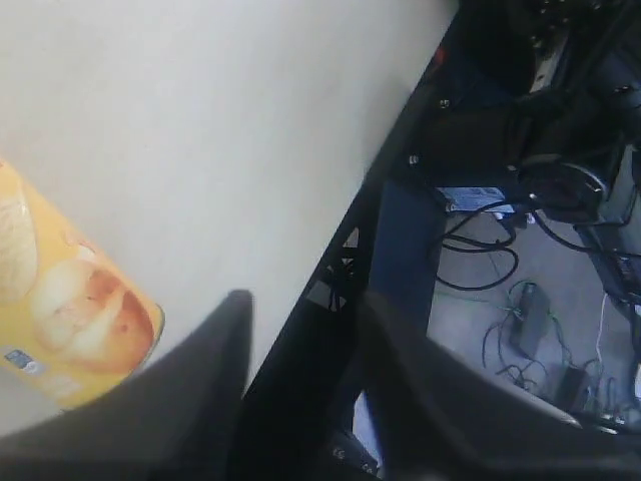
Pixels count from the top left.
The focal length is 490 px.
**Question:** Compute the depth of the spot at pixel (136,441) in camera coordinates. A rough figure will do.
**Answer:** about 6 cm

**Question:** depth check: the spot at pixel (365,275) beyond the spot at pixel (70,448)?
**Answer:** yes

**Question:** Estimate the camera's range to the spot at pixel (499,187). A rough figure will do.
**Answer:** about 44 cm

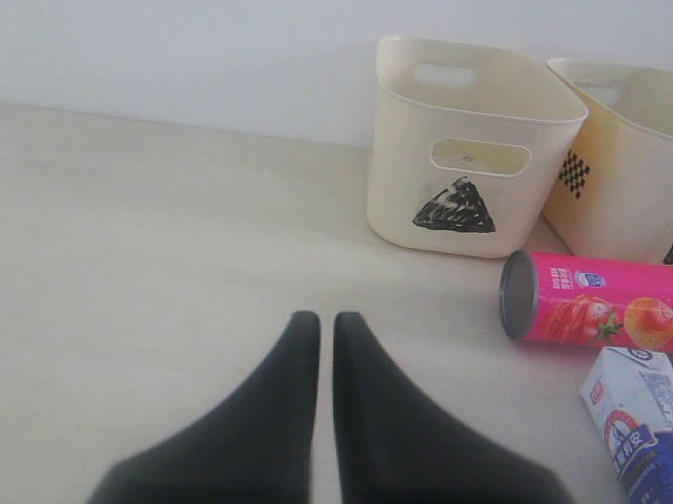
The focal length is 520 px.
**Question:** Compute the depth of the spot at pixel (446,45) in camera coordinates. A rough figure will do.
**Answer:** about 61 cm

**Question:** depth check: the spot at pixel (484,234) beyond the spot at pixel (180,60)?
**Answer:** no

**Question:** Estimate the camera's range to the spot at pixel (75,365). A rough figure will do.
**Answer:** about 34 cm

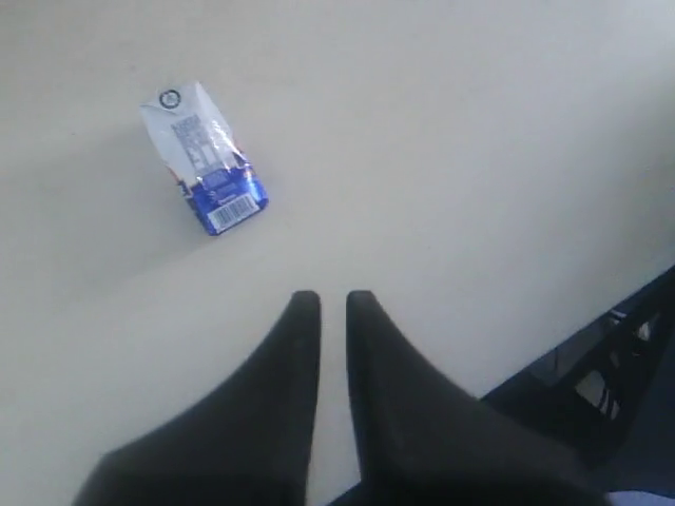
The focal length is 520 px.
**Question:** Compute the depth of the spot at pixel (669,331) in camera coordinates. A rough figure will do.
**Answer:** about 49 cm

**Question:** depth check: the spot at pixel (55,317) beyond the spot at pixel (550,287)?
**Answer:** no

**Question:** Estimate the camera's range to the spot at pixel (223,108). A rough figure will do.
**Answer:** about 42 cm

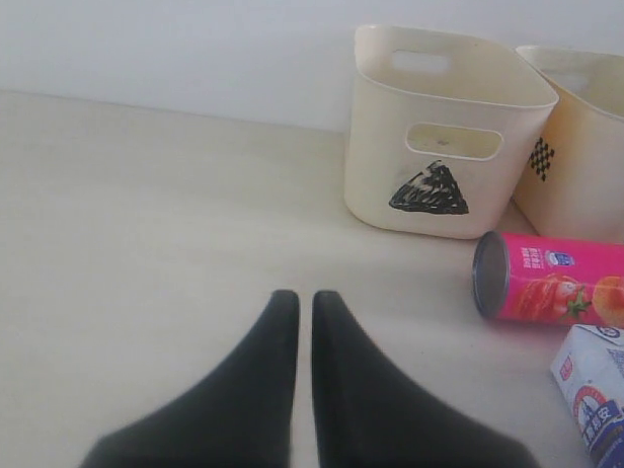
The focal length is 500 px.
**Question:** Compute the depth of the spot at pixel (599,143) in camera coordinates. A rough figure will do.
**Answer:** about 43 cm

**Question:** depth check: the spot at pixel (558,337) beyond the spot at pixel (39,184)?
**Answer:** no

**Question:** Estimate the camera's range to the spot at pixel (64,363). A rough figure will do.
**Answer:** about 33 cm

